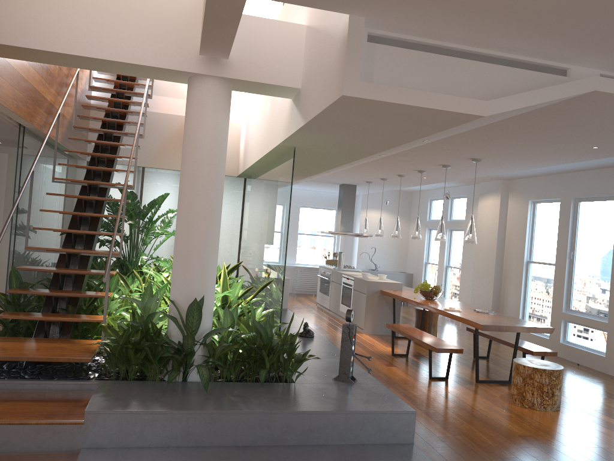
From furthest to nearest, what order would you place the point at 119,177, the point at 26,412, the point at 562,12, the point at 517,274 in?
the point at 517,274 > the point at 119,177 > the point at 26,412 > the point at 562,12

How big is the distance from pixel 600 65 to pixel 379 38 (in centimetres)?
144

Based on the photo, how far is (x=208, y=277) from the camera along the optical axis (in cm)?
390

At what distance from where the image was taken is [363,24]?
2.92m

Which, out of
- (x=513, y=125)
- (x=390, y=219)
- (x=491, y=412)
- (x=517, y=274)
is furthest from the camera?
(x=390, y=219)

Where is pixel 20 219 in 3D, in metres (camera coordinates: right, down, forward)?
(-2.75, -0.11, 5.11)

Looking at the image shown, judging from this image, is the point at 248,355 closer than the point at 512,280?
Yes

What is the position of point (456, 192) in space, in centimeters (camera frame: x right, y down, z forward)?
(311, -78, 1105)

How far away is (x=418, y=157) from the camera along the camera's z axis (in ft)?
21.2

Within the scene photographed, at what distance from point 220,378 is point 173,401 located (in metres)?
0.73

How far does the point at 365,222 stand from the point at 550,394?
16.8 ft

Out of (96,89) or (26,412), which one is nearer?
(26,412)

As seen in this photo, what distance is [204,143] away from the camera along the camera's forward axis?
3840 mm

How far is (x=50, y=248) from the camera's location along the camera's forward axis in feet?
15.2

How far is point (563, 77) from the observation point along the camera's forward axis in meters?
3.37

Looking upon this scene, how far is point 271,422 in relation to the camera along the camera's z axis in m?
3.34

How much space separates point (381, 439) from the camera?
352 centimetres

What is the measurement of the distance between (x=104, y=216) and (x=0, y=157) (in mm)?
3571

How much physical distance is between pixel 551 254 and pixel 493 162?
2.76 m

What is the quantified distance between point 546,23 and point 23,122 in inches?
168

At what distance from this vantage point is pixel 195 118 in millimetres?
3849

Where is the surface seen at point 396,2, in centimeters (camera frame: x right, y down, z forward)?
(45, -116, 270)

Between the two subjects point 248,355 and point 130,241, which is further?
point 130,241
